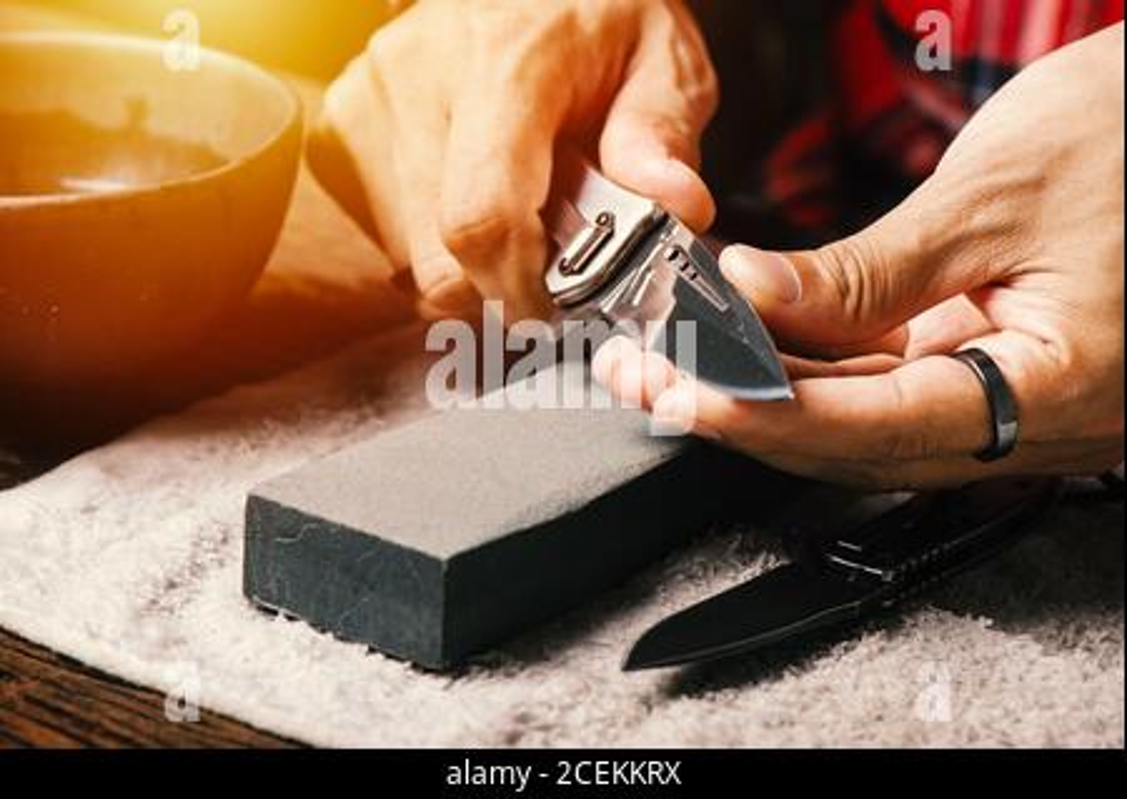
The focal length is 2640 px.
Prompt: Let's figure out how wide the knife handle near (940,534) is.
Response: 2.4 cm

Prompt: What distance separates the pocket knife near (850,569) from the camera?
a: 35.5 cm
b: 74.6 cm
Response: b

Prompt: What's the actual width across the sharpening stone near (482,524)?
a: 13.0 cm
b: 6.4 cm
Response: b

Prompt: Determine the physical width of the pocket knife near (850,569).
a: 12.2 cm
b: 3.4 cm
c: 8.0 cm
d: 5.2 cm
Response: b

